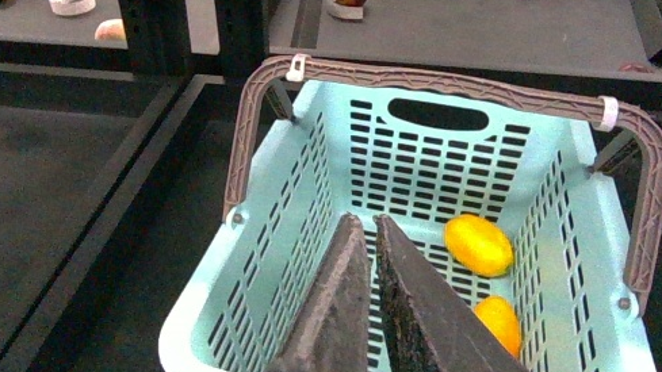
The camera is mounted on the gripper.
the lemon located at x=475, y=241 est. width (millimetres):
54
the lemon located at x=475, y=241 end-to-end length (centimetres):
7.8
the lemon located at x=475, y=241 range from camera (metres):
0.588
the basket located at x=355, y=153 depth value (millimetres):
636
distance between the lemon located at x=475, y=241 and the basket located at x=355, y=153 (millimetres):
165
